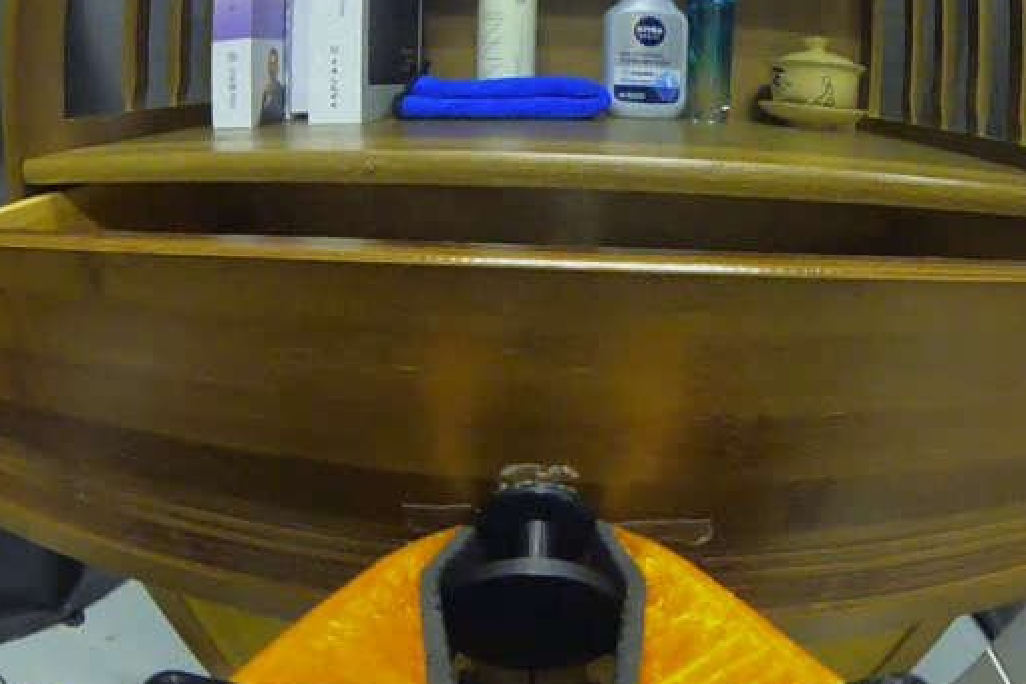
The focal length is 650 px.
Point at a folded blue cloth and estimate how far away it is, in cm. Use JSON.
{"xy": [504, 96], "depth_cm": 39.7}
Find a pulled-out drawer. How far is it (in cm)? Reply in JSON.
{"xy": [565, 374], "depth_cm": 13.7}
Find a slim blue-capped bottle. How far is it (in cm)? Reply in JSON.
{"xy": [714, 40], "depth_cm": 43.4}
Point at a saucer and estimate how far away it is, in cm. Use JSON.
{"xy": [812, 114], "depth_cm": 44.6}
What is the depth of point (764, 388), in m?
0.137
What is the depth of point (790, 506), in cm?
14.7
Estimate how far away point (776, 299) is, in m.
0.130
